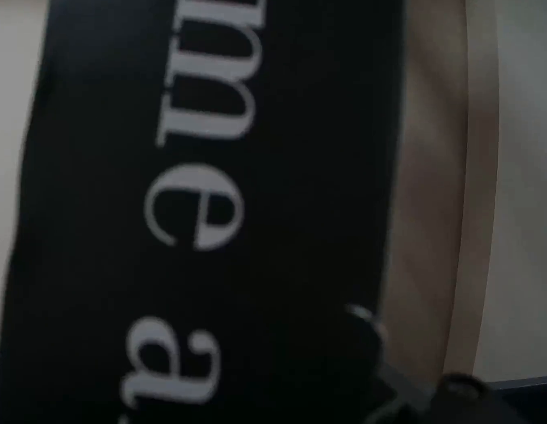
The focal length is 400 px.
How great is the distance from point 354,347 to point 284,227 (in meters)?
0.020

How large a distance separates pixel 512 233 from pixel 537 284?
23.3 centimetres

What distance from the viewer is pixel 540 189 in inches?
57.65

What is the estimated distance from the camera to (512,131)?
4.674ft

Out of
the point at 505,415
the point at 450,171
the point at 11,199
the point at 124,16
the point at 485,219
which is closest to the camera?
the point at 124,16

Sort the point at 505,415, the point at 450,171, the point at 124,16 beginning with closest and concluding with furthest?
the point at 124,16 < the point at 505,415 < the point at 450,171

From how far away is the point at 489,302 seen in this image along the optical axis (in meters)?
1.463

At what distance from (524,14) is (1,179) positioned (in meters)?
2.036

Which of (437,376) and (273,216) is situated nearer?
(273,216)

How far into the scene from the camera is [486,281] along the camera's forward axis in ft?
4.798

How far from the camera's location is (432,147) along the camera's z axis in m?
1.585

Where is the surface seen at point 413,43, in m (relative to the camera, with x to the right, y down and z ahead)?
(0.547, -0.636, 1.541)

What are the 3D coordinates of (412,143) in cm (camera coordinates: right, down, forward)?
(52.9, -25.6, 156.9)

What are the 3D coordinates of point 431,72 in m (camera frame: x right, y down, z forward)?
(0.613, -0.527, 1.562)

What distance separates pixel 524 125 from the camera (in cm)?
143.2

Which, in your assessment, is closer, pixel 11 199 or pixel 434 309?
pixel 11 199

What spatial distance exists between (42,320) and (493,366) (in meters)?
1.770

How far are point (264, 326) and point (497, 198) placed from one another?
158.2 cm

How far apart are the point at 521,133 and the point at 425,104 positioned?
1.156 feet

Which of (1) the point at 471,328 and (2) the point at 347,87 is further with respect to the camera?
(1) the point at 471,328

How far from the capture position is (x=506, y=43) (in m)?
1.399

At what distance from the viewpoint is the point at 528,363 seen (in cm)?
152.7

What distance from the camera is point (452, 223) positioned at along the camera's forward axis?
162.5 centimetres
